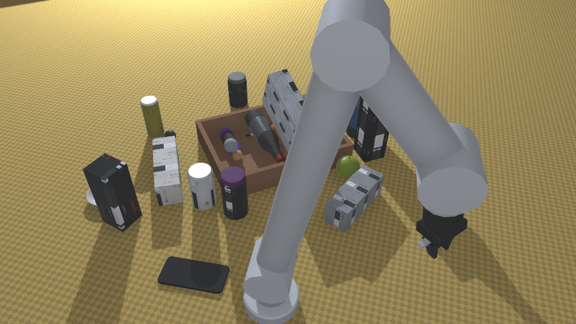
Q1. Along the viewing direction, how far away is the can near (202, 186) (inches)?
A1. Approx. 45.7 inches

Q2. Estimate the distance between the camera and the phone near (194, 274). Report lengths in inches.
A2. Approx. 41.8 inches

Q3. From where the camera stands, is the box near (283, 104) or pixel (155, 78) closer?
A3. The box near (283, 104)

Q4. is pixel (446, 219) further away than 40 inches from cam
Yes or no?
A4. No

Q5. Give the 3D distance separating the box near (283, 104) and pixel (330, 174). Report lengths in inches.
A5. Approx. 10.2 inches

Q6. Looking at this photo, what's the depth of pixel (148, 168) (inches)?
A6. Approx. 53.0 inches

